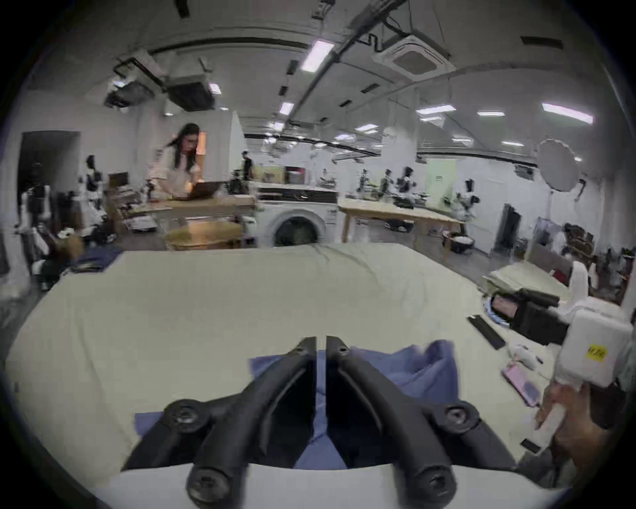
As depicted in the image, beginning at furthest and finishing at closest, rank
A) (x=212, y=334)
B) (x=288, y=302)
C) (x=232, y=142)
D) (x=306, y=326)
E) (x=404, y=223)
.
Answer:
(x=232, y=142), (x=404, y=223), (x=288, y=302), (x=306, y=326), (x=212, y=334)

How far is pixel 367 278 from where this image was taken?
0.689 m

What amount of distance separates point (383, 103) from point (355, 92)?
1.352 metres

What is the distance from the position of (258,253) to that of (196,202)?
0.789 m

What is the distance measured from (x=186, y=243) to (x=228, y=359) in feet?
4.096

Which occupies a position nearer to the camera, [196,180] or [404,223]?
[196,180]

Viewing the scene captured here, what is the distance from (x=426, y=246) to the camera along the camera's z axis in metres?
3.405

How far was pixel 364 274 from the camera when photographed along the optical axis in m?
0.723

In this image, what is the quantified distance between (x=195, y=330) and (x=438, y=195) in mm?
5469

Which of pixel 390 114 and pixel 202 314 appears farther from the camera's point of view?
pixel 390 114

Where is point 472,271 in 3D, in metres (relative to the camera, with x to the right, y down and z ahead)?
(2.560, 0.274, 2.446)

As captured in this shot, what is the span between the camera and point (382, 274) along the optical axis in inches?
28.86

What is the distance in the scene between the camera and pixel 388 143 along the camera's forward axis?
5.728 metres

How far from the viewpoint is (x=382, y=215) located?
1.454 metres

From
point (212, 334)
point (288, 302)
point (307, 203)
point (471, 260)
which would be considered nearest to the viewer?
point (212, 334)

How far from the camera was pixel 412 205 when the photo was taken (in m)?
2.106

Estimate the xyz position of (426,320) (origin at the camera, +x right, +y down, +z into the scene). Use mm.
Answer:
(319, 193, 479)

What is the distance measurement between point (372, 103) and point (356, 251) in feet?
24.701

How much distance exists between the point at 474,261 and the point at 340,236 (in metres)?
3.275

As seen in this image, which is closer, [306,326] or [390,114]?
[306,326]

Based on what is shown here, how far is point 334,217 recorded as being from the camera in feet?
4.516

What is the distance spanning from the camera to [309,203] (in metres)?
1.268

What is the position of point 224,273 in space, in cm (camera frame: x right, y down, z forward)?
(-33.8, 6.8, 62.3)
